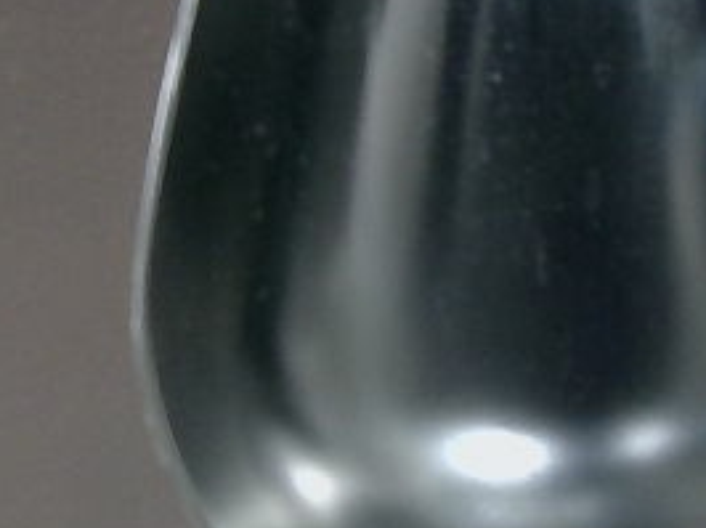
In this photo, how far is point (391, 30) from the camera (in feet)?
0.450

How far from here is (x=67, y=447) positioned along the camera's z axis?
38.7 cm

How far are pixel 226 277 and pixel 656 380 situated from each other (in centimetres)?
4.7

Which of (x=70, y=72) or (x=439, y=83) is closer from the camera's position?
(x=439, y=83)

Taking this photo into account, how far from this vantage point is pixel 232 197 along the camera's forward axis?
0.133 meters

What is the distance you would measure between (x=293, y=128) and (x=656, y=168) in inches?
1.56

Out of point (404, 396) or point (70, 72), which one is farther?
point (70, 72)

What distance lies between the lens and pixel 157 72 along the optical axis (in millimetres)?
325

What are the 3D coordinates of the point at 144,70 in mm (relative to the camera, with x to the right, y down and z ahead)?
(-52, -49, 324)

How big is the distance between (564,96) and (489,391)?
0.034 m

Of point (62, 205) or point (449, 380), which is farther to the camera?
point (62, 205)

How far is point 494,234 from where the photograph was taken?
5.20 inches

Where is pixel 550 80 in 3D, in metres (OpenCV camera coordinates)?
(0.022, -0.020, 0.136)

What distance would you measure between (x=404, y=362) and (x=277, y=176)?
25 millimetres

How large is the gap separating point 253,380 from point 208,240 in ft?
0.051

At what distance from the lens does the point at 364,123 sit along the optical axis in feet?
0.445

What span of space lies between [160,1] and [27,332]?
4.28 inches

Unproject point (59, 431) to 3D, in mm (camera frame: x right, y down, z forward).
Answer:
(-89, 51, 383)

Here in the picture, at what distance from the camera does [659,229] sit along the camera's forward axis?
5.10 inches

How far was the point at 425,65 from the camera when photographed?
0.449 feet

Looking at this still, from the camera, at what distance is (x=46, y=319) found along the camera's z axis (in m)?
0.362
